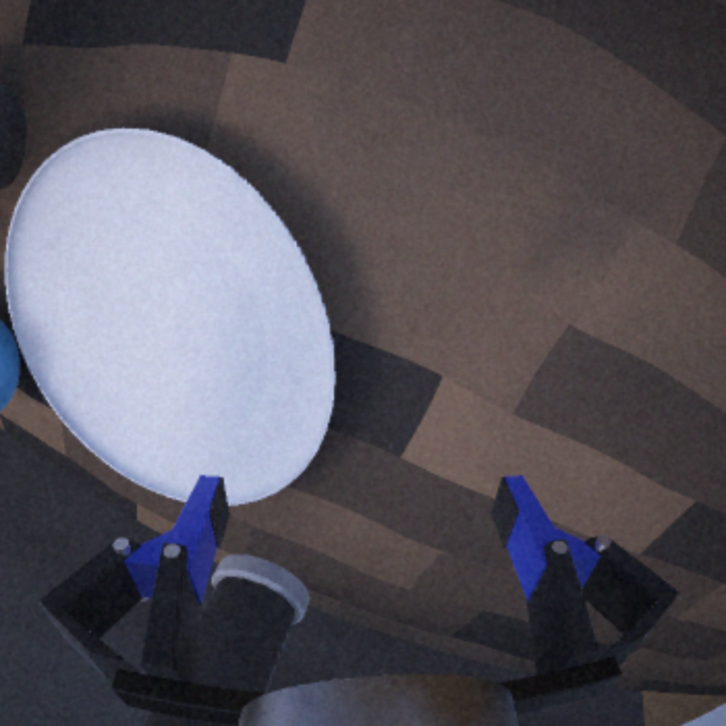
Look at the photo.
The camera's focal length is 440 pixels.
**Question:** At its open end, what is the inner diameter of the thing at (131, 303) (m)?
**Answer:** 0.248 m

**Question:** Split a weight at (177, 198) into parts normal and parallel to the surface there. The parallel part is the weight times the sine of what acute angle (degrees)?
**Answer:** 11°

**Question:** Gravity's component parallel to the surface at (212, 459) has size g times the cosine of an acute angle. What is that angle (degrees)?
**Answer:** 78°

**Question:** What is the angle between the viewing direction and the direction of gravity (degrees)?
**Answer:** 31°

